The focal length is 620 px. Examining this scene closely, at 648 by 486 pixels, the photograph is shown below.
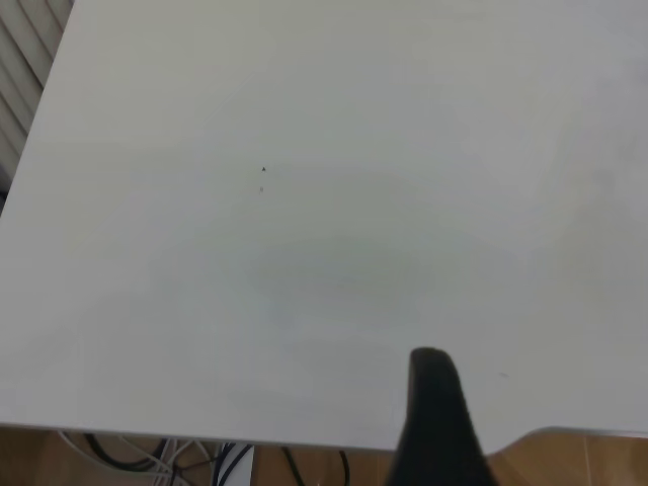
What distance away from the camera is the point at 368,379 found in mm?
483

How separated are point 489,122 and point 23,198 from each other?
0.43m

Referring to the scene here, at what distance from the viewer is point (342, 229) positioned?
541mm

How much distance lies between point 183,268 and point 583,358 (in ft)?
1.09

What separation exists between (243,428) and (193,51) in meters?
0.38

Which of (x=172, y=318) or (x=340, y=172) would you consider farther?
(x=340, y=172)

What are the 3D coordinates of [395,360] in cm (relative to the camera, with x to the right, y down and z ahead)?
(1.2, 2.1, 11.9)

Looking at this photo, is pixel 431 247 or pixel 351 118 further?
pixel 351 118

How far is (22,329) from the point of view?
50.9 centimetres

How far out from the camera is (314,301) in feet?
1.68

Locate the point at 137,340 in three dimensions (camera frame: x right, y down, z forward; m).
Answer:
(-0.156, 0.073, 0.502)

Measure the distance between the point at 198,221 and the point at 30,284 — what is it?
147 mm

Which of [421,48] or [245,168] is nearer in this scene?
[245,168]

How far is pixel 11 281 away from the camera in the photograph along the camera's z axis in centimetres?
52.8

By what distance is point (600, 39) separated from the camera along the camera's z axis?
62.5 centimetres

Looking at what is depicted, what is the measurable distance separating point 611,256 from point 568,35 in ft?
0.80

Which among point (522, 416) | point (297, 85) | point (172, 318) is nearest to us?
point (522, 416)

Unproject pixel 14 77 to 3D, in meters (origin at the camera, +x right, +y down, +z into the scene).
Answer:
(-0.347, -0.190, 0.688)

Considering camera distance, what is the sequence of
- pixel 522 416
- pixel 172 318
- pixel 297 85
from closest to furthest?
pixel 522 416, pixel 172 318, pixel 297 85

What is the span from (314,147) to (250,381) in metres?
0.23

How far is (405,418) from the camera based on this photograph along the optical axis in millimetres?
99

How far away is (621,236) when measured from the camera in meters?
0.53

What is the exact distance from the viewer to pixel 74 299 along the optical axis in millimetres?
519
